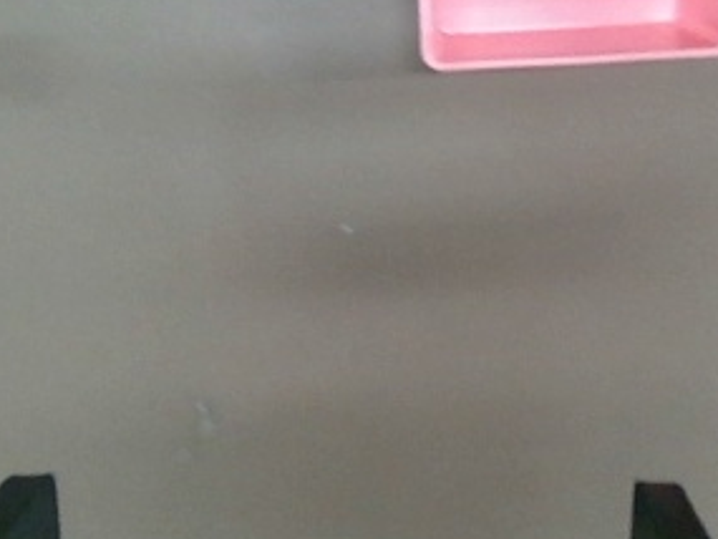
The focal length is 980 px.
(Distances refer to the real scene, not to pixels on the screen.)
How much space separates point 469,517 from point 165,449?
182 millimetres

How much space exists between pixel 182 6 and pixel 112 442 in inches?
10.00

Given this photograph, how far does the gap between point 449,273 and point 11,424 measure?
0.267 m

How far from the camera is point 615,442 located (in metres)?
0.570

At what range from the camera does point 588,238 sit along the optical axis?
0.533 meters

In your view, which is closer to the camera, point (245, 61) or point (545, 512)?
point (245, 61)

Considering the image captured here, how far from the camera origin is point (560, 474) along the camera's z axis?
1.896 feet

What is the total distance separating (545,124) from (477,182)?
0.048 m

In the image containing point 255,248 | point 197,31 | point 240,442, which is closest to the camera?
point 197,31

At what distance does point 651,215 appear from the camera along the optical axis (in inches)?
20.73

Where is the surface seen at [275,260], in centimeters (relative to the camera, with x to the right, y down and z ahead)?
(-4.5, -0.6, 54.6)

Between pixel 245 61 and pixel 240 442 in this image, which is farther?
pixel 240 442

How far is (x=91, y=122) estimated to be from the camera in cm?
52.7

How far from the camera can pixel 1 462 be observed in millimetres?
594

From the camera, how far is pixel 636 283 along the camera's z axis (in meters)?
0.539

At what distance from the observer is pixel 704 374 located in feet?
1.816

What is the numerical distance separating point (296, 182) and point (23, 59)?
158 millimetres

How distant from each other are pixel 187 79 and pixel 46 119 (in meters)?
0.080

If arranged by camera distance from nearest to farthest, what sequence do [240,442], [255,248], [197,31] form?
1. [197,31]
2. [255,248]
3. [240,442]

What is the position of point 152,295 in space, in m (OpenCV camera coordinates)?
(-0.114, 0.013, 0.556)

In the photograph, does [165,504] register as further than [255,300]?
Yes

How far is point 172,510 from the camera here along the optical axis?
1.960 ft

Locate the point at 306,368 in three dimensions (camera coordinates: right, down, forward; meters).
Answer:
(-0.029, 0.055, 0.565)
